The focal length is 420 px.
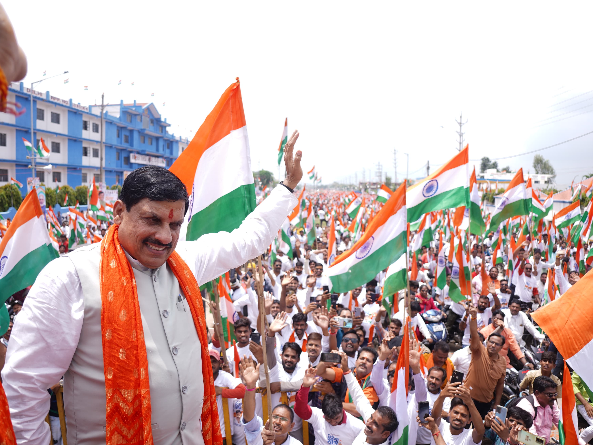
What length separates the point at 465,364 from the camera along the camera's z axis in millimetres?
5319

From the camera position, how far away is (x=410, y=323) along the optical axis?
20.2 ft

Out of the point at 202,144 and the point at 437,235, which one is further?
the point at 437,235

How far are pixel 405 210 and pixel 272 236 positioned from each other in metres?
3.07

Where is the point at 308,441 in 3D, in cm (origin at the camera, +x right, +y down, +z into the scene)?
(12, 219, 418)

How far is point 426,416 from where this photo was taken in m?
3.74

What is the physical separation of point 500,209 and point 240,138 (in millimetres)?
8340

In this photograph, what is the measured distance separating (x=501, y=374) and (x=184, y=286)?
459cm

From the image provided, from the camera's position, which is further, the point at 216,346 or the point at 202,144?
the point at 216,346

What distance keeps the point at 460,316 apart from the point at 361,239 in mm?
3895

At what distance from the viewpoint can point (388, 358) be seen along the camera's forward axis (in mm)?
5097

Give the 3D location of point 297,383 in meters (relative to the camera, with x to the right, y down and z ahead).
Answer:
(0.01, 1.67, 4.33)

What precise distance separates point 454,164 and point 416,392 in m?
3.67

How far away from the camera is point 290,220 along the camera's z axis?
11281mm

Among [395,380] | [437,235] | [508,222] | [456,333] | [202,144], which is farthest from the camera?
[437,235]

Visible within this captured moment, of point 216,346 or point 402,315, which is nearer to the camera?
point 216,346

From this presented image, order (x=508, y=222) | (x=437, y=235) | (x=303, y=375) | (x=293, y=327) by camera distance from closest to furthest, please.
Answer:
1. (x=303, y=375)
2. (x=293, y=327)
3. (x=508, y=222)
4. (x=437, y=235)

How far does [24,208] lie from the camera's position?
507 centimetres

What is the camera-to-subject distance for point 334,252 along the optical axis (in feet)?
29.9

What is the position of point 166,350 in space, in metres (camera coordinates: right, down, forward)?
(-0.47, 0.47, 1.53)

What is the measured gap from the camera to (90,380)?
143 cm

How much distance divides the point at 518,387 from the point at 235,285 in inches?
207

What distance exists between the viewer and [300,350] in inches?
187
